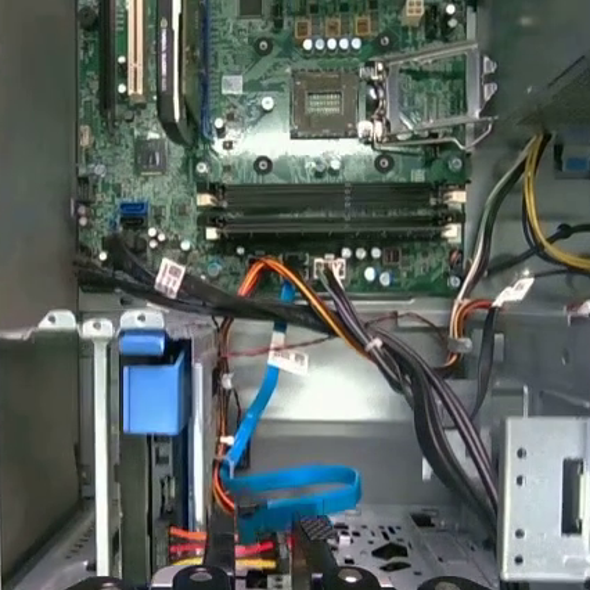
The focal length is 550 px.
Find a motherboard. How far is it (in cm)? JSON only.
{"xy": [287, 123], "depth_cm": 34.7}
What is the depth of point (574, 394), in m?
0.217
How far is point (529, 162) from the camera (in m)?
0.319
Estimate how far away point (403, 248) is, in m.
0.343
